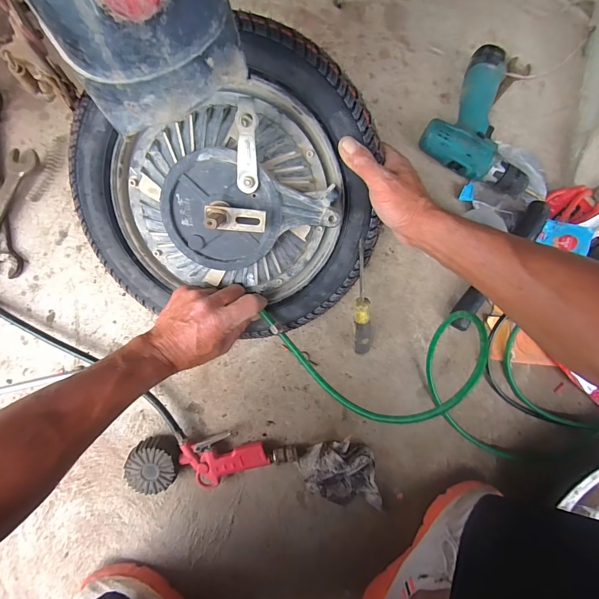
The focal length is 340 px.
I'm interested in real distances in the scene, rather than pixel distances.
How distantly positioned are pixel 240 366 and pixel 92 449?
24.8 centimetres

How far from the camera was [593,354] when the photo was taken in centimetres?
25.3

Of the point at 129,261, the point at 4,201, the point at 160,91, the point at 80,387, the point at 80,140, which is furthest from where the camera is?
the point at 4,201

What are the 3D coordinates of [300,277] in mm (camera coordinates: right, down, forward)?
(2, -28, 434)

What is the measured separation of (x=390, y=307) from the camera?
540 millimetres

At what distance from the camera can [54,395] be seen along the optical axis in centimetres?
29.2

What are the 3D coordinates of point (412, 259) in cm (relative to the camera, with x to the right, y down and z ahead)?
(18.3, -6.5, 54.8)

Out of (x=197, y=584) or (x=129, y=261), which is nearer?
(x=129, y=261)

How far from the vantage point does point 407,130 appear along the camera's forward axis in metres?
0.564

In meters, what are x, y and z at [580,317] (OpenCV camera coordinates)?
(0.213, 0.014, 0.256)

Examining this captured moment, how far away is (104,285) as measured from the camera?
49.3 cm

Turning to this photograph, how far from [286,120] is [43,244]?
395 mm

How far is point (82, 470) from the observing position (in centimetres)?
49.7

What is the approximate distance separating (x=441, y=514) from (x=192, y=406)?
412mm

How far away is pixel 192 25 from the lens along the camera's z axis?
0.631 feet

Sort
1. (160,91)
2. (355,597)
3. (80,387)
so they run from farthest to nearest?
(355,597) > (80,387) > (160,91)

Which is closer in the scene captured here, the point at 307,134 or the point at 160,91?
the point at 160,91

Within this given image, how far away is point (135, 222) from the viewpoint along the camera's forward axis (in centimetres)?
40.1

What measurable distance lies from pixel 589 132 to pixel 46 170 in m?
0.871

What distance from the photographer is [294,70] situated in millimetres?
337

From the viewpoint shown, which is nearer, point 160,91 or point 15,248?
point 160,91

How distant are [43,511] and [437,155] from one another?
804mm

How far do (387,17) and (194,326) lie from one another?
2.032ft
